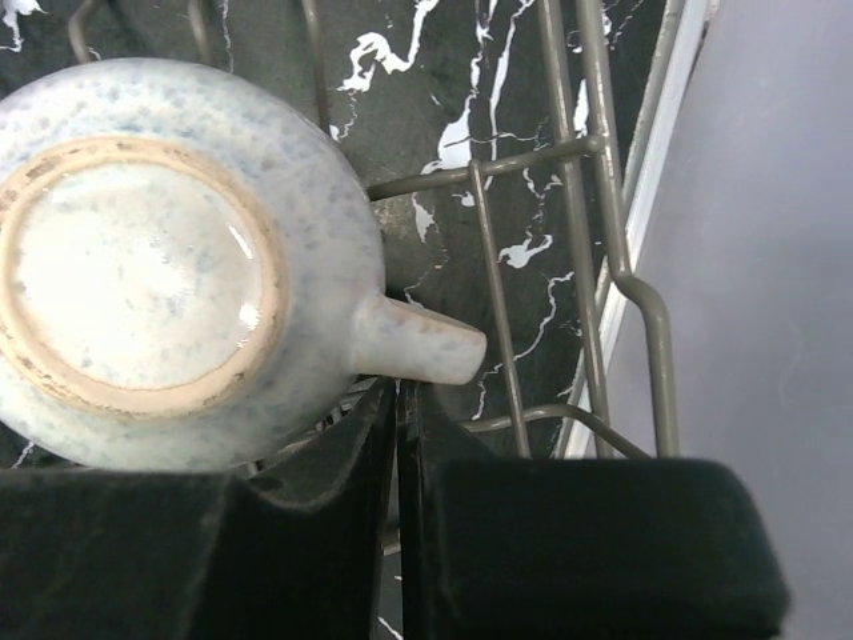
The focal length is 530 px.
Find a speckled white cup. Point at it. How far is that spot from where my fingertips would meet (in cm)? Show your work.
Where the fingertips would meet: pixel (398, 384), depth ≈ 14.9 cm
Speckled white cup: pixel (193, 303), depth ≈ 9.8 cm
Ahead = object depth - fingertip depth = 9.8 - 14.9 = -5.1 cm
Right of the fingertips ≈ -3.6 cm
Down from the fingertips ≈ -2.1 cm
Total distance = sqrt(ahead^2 + right^2 + down^2) = sqrt((-5.1)^2 + (-3.6)^2 + (-2.1)^2) = 6.6 cm
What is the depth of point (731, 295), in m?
0.203
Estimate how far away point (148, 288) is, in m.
0.096
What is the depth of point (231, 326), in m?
0.100
